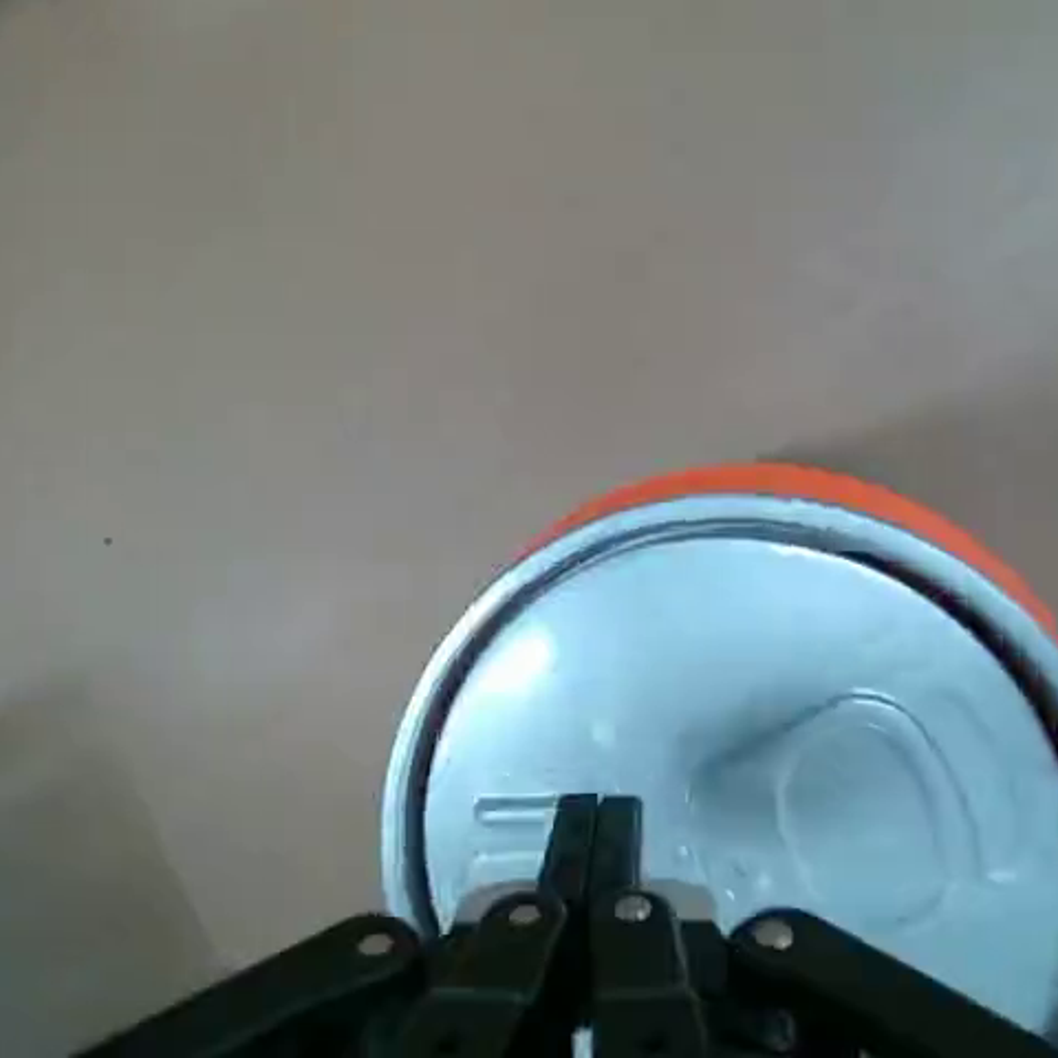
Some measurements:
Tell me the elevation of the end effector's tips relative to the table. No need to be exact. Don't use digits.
Twenty-four centimetres.
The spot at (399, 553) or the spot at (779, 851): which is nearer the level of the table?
The spot at (399, 553).
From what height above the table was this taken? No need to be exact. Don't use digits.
Thirty-nine centimetres.
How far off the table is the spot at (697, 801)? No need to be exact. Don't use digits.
Twenty-two centimetres.
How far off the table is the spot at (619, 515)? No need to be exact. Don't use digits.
Twenty-two centimetres.
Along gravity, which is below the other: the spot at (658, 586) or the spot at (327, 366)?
The spot at (327, 366).
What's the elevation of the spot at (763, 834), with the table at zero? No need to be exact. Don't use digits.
Twenty-two centimetres.
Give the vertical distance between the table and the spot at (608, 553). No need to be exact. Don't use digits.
Twenty-two centimetres.
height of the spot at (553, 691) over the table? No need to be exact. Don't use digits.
Twenty-two centimetres.
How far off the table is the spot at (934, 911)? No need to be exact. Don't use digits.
Twenty-two centimetres.
